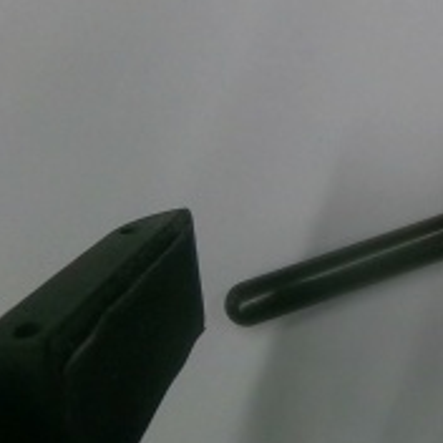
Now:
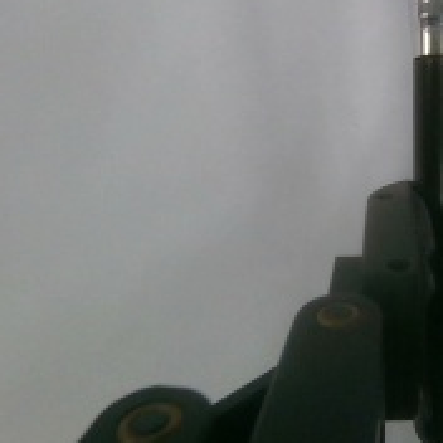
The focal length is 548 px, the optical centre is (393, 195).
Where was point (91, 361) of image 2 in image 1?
hidden
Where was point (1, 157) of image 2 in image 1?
[30, 199]
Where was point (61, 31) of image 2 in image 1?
[72, 91]
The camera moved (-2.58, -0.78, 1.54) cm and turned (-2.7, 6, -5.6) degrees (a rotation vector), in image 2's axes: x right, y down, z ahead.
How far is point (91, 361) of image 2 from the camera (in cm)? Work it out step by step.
In image 1: hidden, so can't triangulate
Estimated depth ≈ 12.3 cm
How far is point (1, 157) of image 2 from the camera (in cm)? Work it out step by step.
In image 1: (30, 199)
Lens distortion: too large to triangulate
Estimated depth ≈ 12.6 cm
